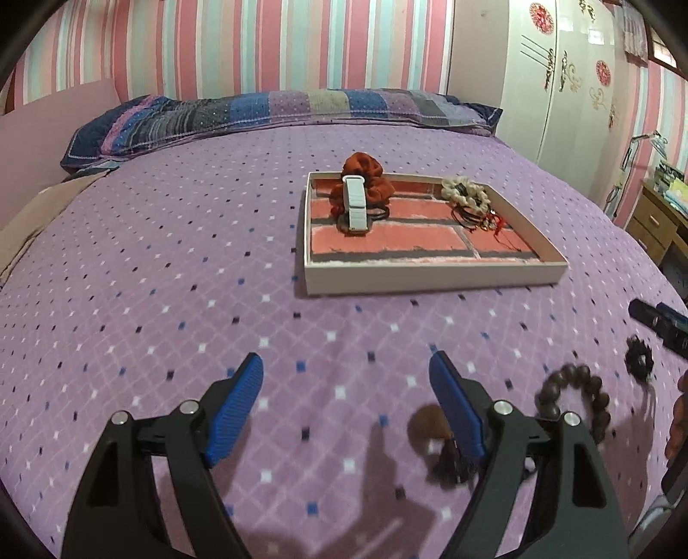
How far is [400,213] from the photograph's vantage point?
365 mm

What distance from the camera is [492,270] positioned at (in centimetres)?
23.7

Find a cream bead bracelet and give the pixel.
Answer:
(467, 193)

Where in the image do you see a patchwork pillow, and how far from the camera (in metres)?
(275, 114), 0.862 metres

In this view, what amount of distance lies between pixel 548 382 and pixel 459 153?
751 millimetres

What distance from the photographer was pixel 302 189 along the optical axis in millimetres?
412

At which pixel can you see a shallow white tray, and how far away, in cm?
[430,277], 23.4 cm

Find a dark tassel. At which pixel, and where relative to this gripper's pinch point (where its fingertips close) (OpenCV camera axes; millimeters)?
(447, 456), offset (66, 77, 4)

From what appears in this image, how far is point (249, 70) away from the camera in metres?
1.134

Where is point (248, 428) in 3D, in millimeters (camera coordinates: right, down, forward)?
(-62, 94, 144)

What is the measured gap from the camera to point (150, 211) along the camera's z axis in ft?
1.237

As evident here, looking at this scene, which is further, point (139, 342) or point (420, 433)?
point (139, 342)

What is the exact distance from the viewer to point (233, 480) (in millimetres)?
116

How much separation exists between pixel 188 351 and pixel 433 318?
20.9 cm

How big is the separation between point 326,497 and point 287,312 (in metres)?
0.149

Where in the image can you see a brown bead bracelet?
(576, 397)

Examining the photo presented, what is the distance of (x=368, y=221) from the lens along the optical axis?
1.080 ft

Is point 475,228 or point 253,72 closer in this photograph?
point 475,228

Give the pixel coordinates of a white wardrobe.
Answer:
(555, 77)

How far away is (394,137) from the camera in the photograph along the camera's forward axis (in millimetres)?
788

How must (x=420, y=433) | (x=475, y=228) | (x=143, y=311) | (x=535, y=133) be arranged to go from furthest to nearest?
(x=535, y=133)
(x=475, y=228)
(x=143, y=311)
(x=420, y=433)

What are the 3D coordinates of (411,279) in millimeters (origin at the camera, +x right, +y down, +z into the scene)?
(60, -2, 234)

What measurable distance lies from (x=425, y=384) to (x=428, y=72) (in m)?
1.913
